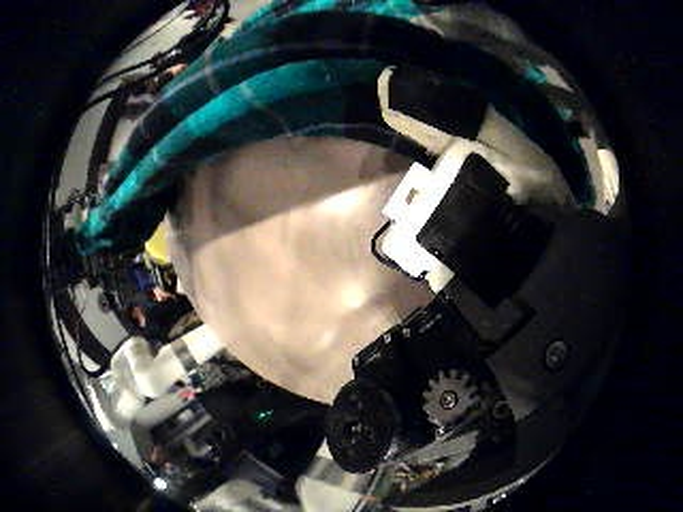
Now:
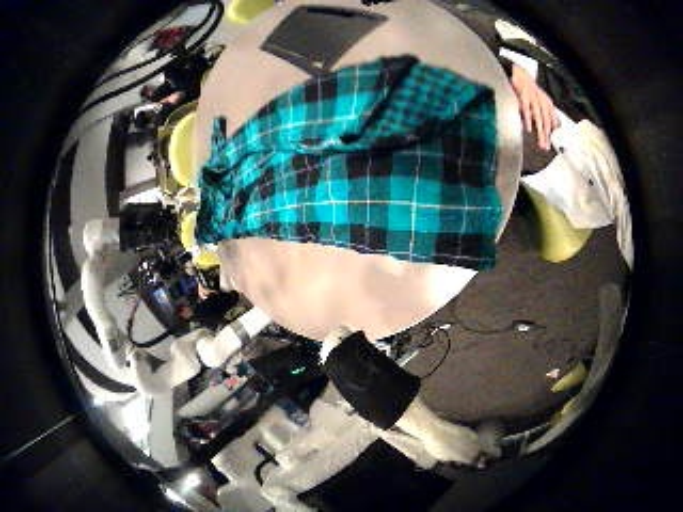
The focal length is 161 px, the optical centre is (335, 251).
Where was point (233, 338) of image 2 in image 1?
[174, 362]
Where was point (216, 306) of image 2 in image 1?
[171, 311]
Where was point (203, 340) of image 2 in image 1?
[139, 361]
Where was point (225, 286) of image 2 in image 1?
[181, 292]
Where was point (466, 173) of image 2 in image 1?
moved
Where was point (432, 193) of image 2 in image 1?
moved
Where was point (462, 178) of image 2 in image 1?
moved
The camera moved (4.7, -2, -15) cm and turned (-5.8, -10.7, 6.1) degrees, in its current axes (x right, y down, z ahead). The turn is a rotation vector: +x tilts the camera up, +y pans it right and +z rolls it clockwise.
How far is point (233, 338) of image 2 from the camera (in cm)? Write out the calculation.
In image 1: (174, 362)
Lens distortion: too large to triangulate
Depth ≈ 48.1 cm
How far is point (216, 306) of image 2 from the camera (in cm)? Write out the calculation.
In image 1: (171, 311)
Lens distortion: too large to triangulate
Depth ≈ 130.7 cm
